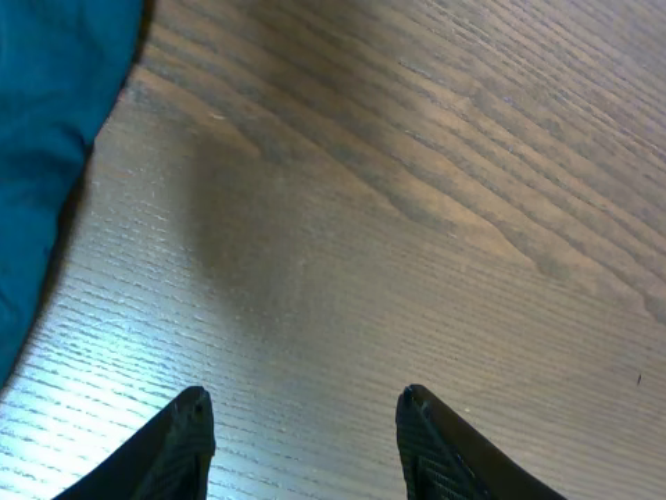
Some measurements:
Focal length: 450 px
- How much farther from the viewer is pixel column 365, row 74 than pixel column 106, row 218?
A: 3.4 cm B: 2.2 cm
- A: 3.4 cm
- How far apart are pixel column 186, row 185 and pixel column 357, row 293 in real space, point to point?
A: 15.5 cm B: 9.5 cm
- B: 9.5 cm
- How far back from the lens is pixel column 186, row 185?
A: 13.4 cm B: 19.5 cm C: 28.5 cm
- B: 19.5 cm
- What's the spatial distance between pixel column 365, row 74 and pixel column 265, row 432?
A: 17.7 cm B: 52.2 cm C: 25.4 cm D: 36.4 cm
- A: 17.7 cm
